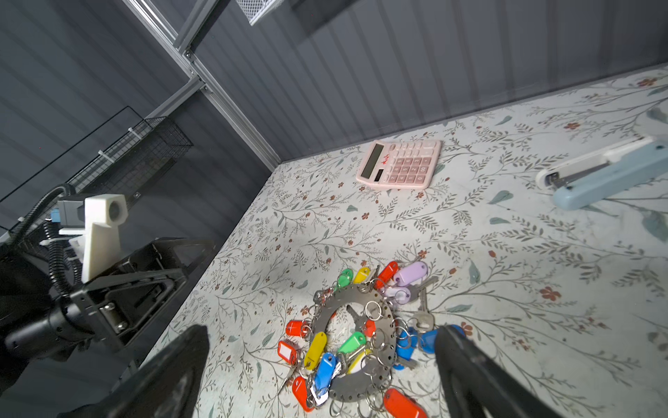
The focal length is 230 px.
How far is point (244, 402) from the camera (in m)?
0.367
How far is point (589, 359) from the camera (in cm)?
20.1
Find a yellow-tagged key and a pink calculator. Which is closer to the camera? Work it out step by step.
Yellow-tagged key: pixel (311, 357), depth ≈ 33.7 cm
Pink calculator: pixel (397, 164), depth ≈ 47.1 cm
Comparison: 33.7 < 47.1
Closer: yellow-tagged key
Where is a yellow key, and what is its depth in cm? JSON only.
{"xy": [365, 270], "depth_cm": 38.7}
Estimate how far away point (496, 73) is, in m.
0.432
